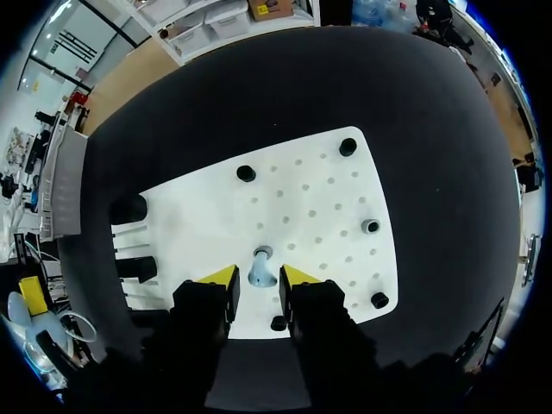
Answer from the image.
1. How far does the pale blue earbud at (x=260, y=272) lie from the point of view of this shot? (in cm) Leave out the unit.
9.4
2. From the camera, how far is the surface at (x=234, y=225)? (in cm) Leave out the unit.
14.0
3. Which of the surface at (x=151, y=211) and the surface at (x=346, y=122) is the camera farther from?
surface at (x=151, y=211)
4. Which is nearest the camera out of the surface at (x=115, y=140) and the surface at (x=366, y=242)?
surface at (x=366, y=242)
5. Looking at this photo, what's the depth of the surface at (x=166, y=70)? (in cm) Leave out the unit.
127.1
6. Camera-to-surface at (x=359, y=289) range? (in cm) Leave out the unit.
11.4
